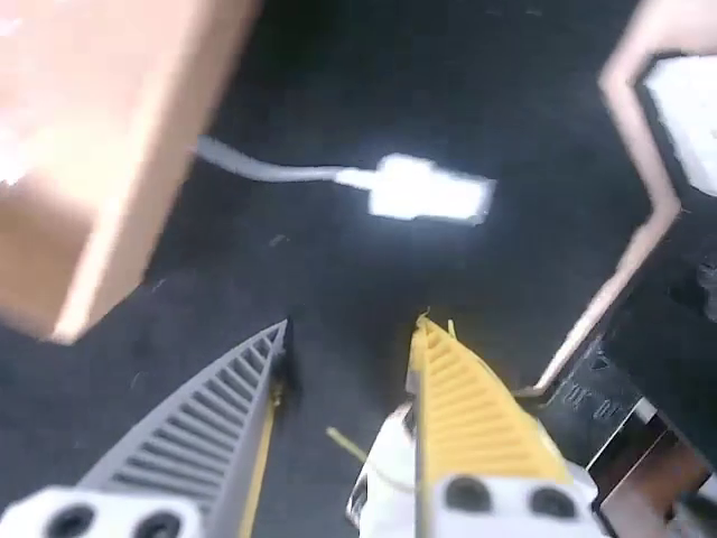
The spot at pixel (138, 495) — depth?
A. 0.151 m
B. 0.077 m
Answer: B
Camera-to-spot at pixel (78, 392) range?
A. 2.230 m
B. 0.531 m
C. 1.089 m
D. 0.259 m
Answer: D
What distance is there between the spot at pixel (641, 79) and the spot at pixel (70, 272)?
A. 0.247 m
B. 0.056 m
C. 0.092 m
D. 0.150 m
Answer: A
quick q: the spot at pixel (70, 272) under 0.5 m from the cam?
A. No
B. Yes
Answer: B
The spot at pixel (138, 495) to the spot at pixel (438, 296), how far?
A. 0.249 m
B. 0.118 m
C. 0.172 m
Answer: C
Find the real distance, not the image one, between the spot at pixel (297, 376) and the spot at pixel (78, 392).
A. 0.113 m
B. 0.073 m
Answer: A
